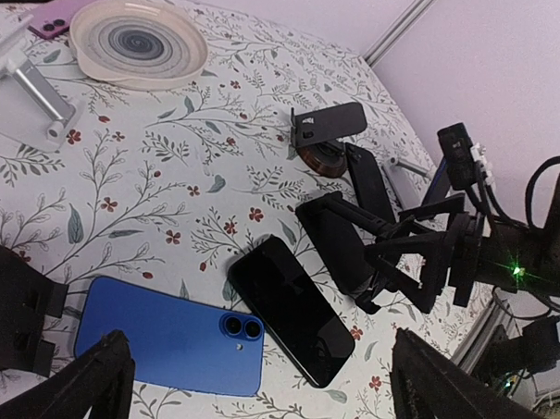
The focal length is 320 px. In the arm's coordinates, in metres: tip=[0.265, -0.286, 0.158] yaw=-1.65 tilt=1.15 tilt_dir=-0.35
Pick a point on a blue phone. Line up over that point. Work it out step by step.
Blue phone: at (167, 336)
Going straight down, the gripper lands at: (159, 367)
Offset right in the picture ≈ 0.004 m
Offset up in the picture ≈ 0.024 m
Picture right, in the arm's axes = (cos(yaw), sin(yaw)) = (cos(-1.65), sin(-1.65)) = (-0.079, -0.997)
Picture up, in the arm's axes = (-sin(yaw), cos(yaw)) = (0.997, -0.079)
Move = offset right · picture right + offset up · picture up = 0.004 · (-0.079, -0.997) + 0.024 · (0.997, -0.079) = (0.024, -0.006) m
Target = tip + move = (0.265, -0.286) + (0.024, -0.006) = (0.289, -0.292) m
Length of the move = √(0.024² + (-0.006)²) = 0.025 m
Lined up to begin with (within 0.02 m)? 0.025 ≥ 0.02, so no
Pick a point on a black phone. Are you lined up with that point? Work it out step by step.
Black phone: at (292, 308)
Going straight down, the gripper lands at: (159, 367)
Offset right in the picture ≈ 0.116 m
Offset up in the picture ≈ 0.062 m
Picture right, in the arm's axes = (cos(yaw), sin(yaw)) = (cos(-1.65), sin(-1.65)) = (-0.079, -0.997)
Picture up, in the arm's axes = (-sin(yaw), cos(yaw)) = (0.997, -0.079)
Move = offset right · picture right + offset up · picture up = 0.116 · (-0.079, -0.997) + 0.062 · (0.997, -0.079) = (0.053, -0.121) m
Target = tip + move = (0.265, -0.286) + (0.053, -0.121) = (0.318, -0.407) m
Length of the move = √(0.053² + (-0.121)²) = 0.132 m
Lined up (within 0.02 m)? 0.132 ≥ 0.02, so no
